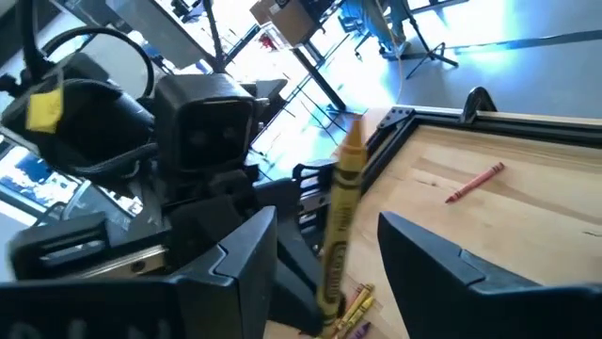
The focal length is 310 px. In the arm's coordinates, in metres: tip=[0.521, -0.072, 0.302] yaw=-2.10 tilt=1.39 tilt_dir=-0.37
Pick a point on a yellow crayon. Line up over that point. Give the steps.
Yellow crayon: pixel (340, 207)
Going straight down, the gripper lands at: (336, 221)
Gap right in the image ≈ 0.007 m
Gap up in the image ≈ -0.003 m
Image right, in the arm's axes = (cos(yaw), sin(yaw)) = (cos(-2.10), sin(-2.10)) = (-0.505, -0.863)
Image up, in the arm's axes = (-sin(yaw), cos(yaw)) = (0.863, -0.505)
Move = gap right * image right + gap up * image up = 0.007 * (-0.505, -0.863) + (-0.003) * (0.863, -0.505) = (-0.006, -0.005) m
New position = tip + move = (0.521, -0.072) + (-0.006, -0.005) = (0.515, -0.077) m
Distance to move = sqrt((-0.006)^2 + (-0.005)^2) = 0.008 m
Lined up to begin with (within 0.02 m)? 0.008 < 0.02, so yes
